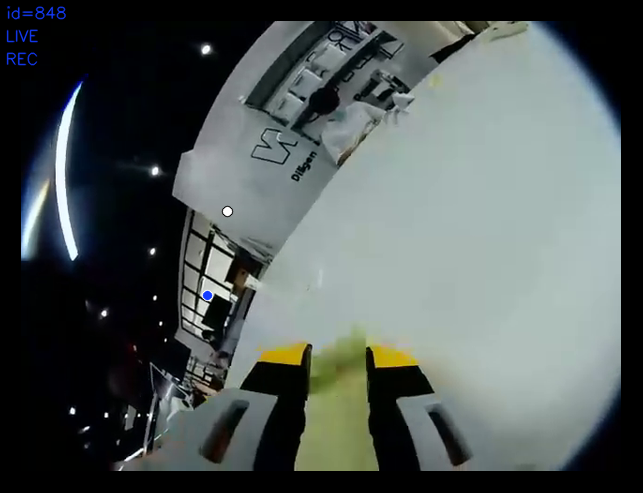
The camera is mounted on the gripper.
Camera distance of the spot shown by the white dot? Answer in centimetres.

249.0 cm

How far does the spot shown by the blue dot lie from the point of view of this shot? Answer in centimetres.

427.1 cm

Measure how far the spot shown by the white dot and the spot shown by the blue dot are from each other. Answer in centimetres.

298.6 cm

